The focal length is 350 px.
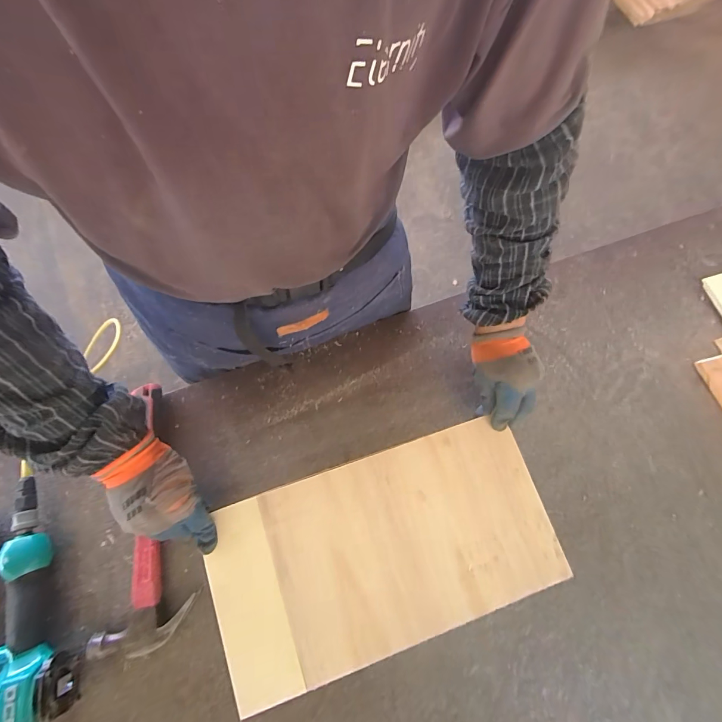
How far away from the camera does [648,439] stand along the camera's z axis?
1.776 feet

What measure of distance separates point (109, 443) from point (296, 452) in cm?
23.2

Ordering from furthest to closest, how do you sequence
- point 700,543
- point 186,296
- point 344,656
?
point 700,543
point 344,656
point 186,296

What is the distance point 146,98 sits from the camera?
0.168 m

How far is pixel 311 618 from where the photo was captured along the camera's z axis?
43.5 centimetres

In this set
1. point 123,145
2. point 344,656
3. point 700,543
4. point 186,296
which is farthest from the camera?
point 700,543

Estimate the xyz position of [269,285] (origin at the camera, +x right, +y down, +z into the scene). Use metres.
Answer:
(-0.080, -0.065, 0.305)

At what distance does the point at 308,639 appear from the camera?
1.411 feet

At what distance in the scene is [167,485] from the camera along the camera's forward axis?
15.35 inches

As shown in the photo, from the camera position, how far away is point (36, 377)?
0.311 metres

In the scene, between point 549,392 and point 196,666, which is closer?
point 196,666

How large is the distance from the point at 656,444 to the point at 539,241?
386 mm

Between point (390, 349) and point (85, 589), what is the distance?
51.7 cm

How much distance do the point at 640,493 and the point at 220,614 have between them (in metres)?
0.596

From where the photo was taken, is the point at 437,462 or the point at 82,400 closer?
the point at 82,400

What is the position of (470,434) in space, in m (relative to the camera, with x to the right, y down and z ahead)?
(0.155, 0.106, 0.506)

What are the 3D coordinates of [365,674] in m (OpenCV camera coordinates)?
(0.006, 0.390, 0.440)

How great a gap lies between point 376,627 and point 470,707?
5.99 inches

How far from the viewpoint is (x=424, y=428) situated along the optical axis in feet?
1.736

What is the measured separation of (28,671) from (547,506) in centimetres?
65.3

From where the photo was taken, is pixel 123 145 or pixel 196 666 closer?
pixel 123 145

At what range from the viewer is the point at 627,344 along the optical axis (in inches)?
23.07

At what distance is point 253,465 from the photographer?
0.502m
